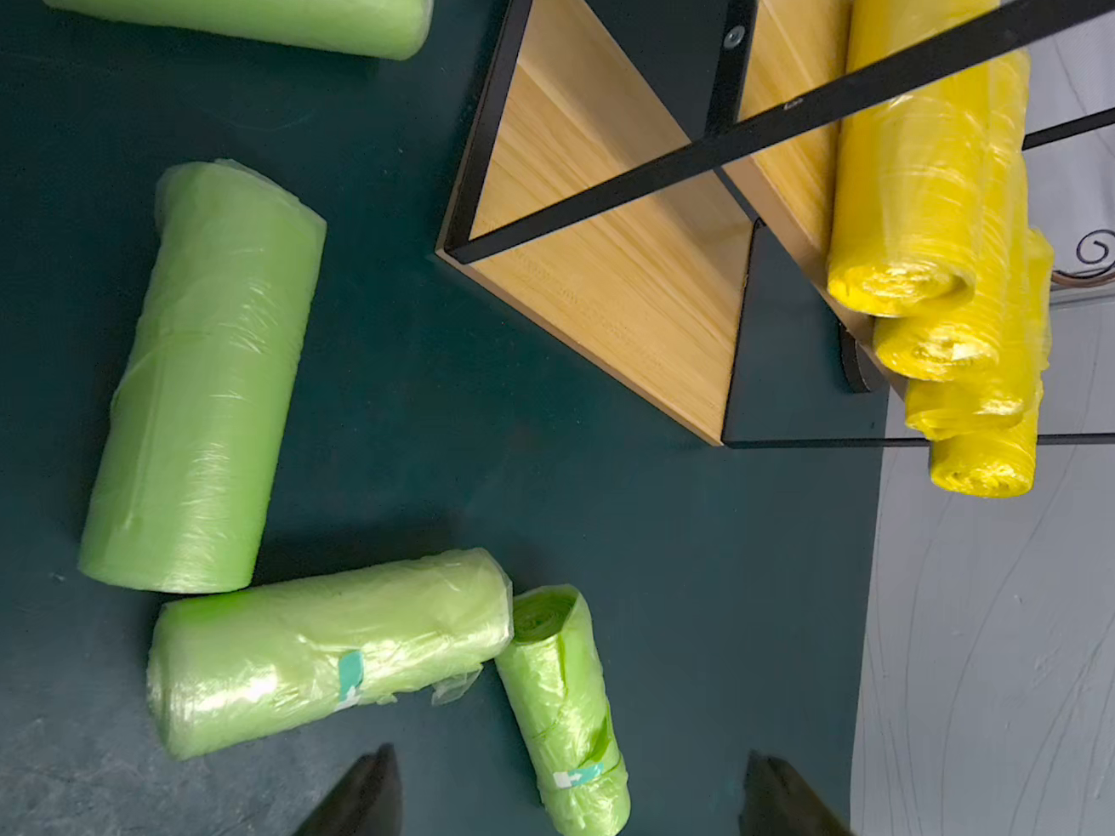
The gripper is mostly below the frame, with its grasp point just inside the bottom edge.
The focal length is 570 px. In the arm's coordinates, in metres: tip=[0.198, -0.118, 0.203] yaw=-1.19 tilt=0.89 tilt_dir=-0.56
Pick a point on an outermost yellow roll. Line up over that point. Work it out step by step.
Outermost yellow roll: at (909, 183)
Going straight down, the gripper lands at: (269, 620)
Error right in the picture ≈ 0.157 m
Error up in the picture ≈ 0.143 m
Picture right, in the arm's axes = (cos(yaw), sin(yaw)) = (cos(-1.19), sin(-1.19)) = (0.372, -0.928)
Picture up, in the arm's axes = (-sin(yaw), cos(yaw)) = (0.928, 0.372)
Move = error right · picture right + error up · picture up = 0.157 · (0.372, -0.928) + 0.143 · (0.928, 0.372) = (0.191, -0.093) m
Target = tip + move = (0.198, -0.118) + (0.191, -0.093) = (0.389, -0.211) m
Distance to move = √(0.191² + (-0.093)²) = 0.212 m
Lined up before the move (within 0.02 m)? 0.212 ≥ 0.02, so no
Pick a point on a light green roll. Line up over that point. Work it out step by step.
Light green roll: at (263, 658)
Going straight down, the gripper lands at: (269, 620)
Error right in the picture ≈ -0.004 m
Error up in the picture ≈ -0.012 m
Picture right, in the arm's axes = (cos(yaw), sin(yaw)) = (cos(-1.19), sin(-1.19)) = (0.372, -0.928)
Picture up, in the arm's axes = (-sin(yaw), cos(yaw)) = (0.928, 0.372)
Move = error right · picture right + error up · picture up = -0.004 · (0.372, -0.928) + (-0.012) · (0.928, 0.372) = (-0.013, -0.001) m
Target = tip + move = (0.198, -0.118) + (-0.013, -0.001) = (0.185, -0.119) m
Distance to move = √((-0.013)² + (-0.001)²) = 0.013 m
Lined up before the move (within 0.02 m)? 0.013 < 0.02, so yes
